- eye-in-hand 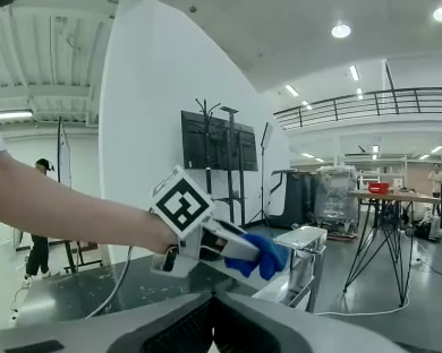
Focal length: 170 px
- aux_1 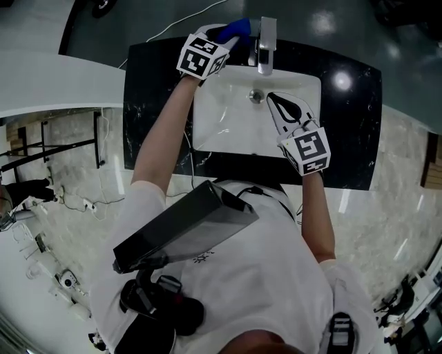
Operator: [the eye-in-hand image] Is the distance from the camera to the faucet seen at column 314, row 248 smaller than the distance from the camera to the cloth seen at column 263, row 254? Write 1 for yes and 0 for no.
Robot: 1
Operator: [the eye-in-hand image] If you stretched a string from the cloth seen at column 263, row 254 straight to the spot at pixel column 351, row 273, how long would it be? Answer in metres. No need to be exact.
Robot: 1.3m
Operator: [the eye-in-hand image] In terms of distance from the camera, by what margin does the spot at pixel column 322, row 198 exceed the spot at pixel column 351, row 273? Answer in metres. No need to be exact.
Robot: 1.3m
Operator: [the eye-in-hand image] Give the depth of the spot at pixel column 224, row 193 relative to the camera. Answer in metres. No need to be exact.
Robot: 2.3m
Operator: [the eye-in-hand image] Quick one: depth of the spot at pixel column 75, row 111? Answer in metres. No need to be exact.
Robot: 2.7m
